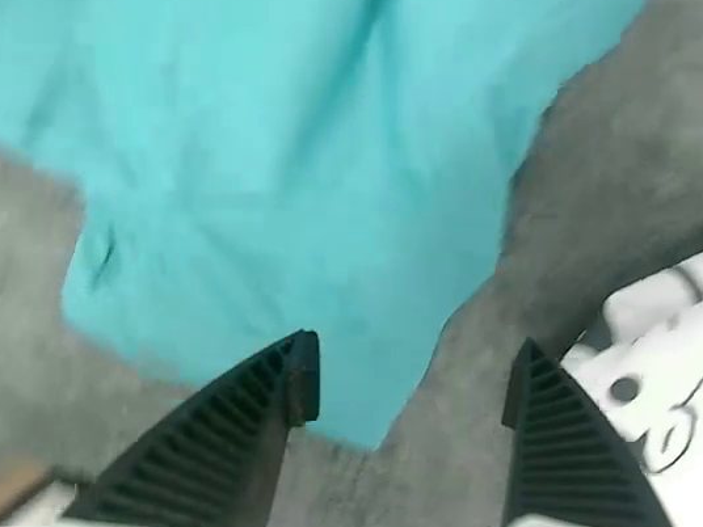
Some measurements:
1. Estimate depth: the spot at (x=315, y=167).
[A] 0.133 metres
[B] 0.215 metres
[B] 0.215 metres
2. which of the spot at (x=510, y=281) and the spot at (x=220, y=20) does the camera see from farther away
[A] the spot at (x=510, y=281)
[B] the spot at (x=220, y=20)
[A] the spot at (x=510, y=281)
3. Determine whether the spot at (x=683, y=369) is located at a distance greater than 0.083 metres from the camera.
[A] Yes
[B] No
[A] Yes
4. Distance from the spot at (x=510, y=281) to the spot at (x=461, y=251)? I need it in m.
0.025 metres
